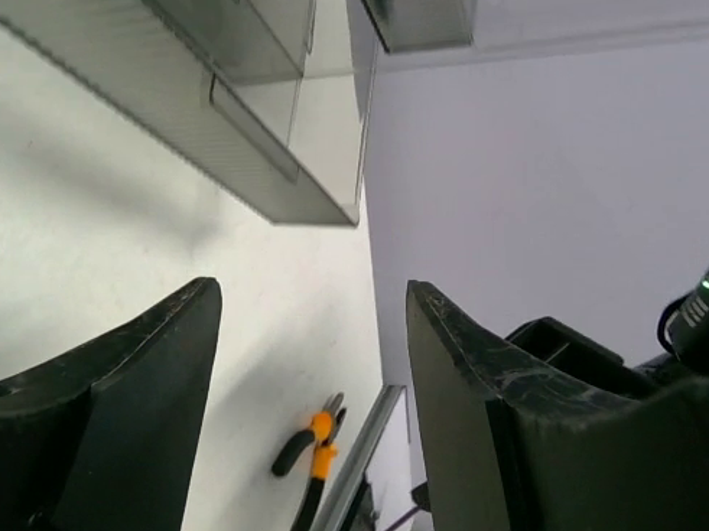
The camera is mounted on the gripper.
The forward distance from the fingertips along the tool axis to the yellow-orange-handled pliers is 9.3 centimetres.
